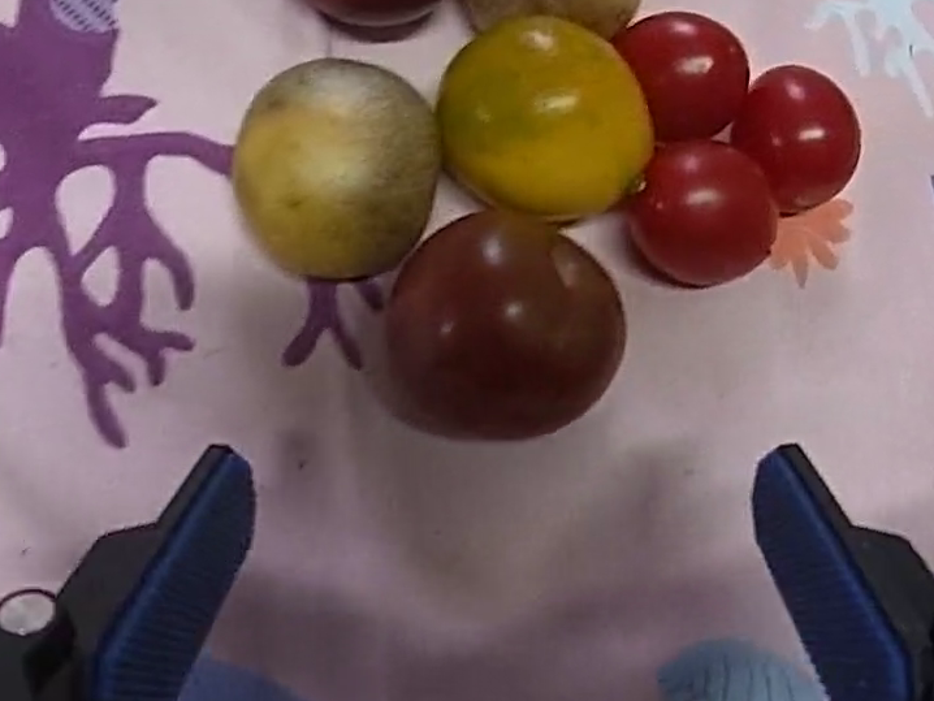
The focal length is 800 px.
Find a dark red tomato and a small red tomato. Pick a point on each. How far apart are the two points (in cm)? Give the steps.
Dark red tomato: at (687, 64), depth ≈ 16.1 cm
Small red tomato: at (796, 122), depth ≈ 16.2 cm
Gap in the image plane ≈ 2.7 cm
Depth gap = 16.2 − 16.1 = 0.1 cm
Distance = √(gap in the image plane² + depth gap²) = √(2.7² + 0.1²) = 2.7 cm
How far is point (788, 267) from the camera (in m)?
0.18
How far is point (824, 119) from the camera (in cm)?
16.3
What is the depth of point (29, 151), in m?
0.15
